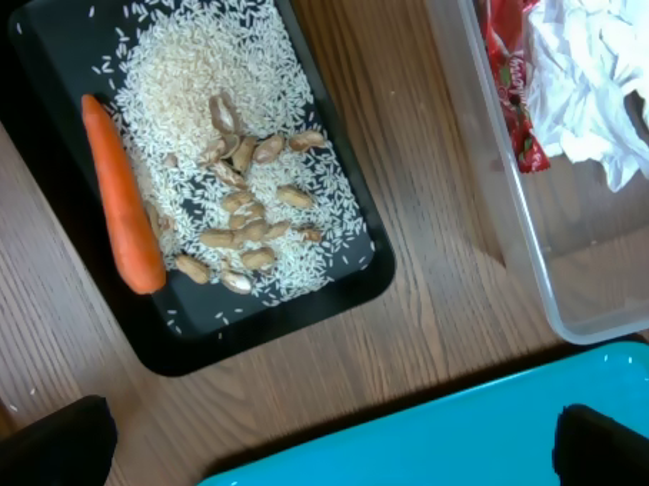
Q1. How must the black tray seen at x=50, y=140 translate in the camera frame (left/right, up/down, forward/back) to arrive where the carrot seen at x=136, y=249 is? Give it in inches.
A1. right 2.2 inches, down 2.8 inches and forward 0.1 inches

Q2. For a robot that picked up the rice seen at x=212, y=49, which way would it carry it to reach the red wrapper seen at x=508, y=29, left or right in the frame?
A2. right

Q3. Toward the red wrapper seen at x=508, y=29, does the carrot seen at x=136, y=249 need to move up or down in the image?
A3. up

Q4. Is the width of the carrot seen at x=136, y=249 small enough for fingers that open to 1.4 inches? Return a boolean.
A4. true

